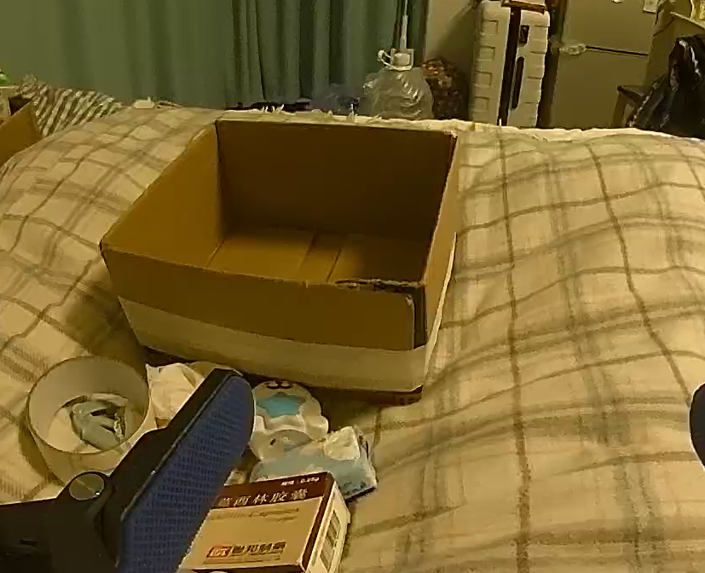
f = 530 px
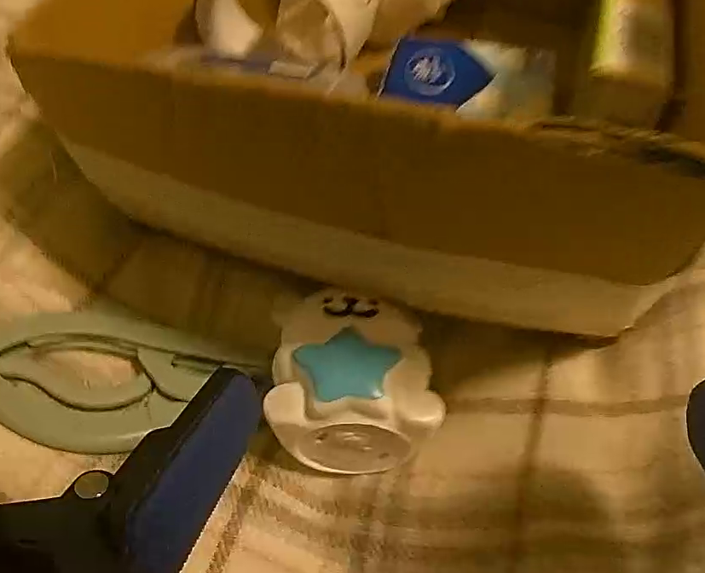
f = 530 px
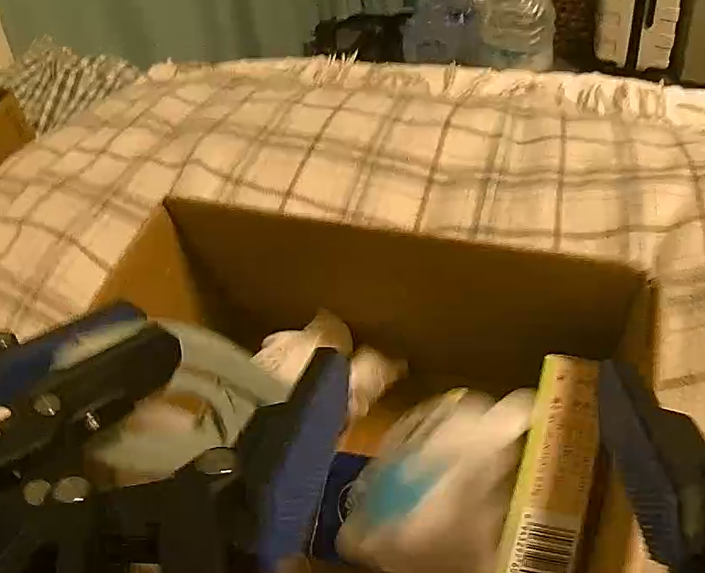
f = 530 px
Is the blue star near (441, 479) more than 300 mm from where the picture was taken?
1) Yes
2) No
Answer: 2)
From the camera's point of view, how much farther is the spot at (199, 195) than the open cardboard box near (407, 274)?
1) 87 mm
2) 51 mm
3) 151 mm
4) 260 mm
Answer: 3)
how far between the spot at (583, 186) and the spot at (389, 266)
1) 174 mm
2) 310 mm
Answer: 1)
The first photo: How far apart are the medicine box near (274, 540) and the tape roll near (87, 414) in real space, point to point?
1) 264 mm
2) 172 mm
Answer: 2)
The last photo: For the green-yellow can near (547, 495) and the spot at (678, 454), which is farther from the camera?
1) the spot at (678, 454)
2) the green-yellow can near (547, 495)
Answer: 2)
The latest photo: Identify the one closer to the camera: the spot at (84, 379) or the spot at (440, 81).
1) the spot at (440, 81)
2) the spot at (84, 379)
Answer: 2)
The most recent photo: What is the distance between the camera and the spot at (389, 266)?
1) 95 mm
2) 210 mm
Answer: 2)
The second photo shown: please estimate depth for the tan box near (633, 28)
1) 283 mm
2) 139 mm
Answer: 2)
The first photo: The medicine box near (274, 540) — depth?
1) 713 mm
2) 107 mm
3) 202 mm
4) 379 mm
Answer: 3)
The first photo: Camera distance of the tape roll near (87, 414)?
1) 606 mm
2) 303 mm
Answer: 2)
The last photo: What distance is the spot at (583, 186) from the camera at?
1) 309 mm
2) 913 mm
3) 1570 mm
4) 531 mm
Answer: 1)
